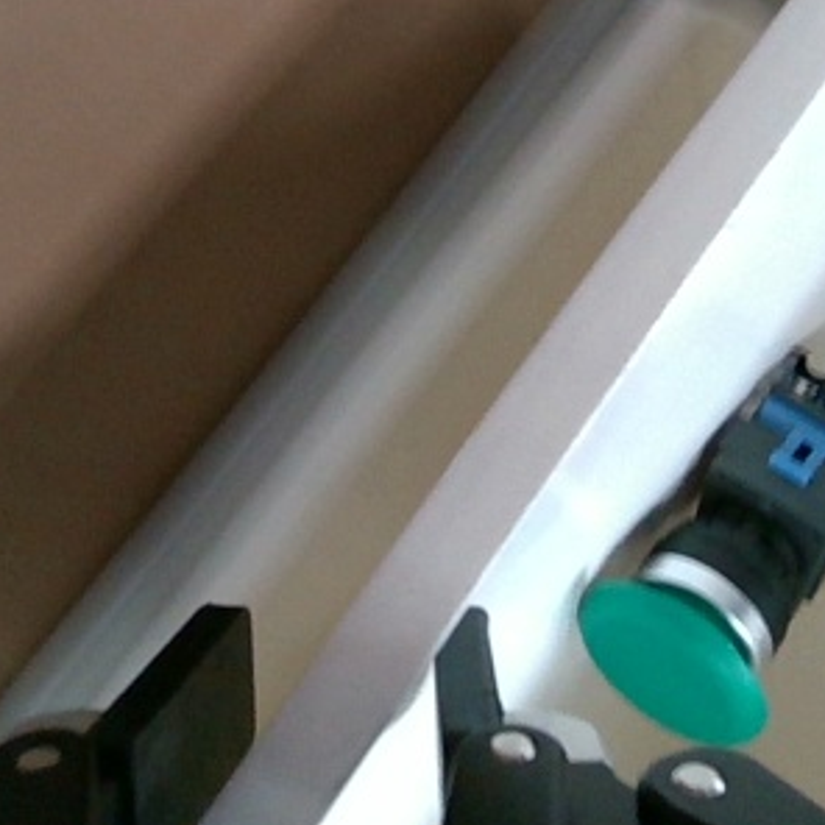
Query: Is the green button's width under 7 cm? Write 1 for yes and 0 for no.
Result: 1
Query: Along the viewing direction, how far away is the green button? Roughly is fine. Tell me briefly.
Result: In this image, the depth of the green button is roughly 21 cm.
